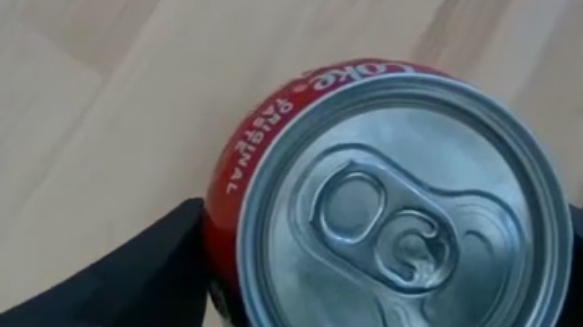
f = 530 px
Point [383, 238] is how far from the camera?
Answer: 83 mm
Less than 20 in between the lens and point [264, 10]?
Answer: Yes
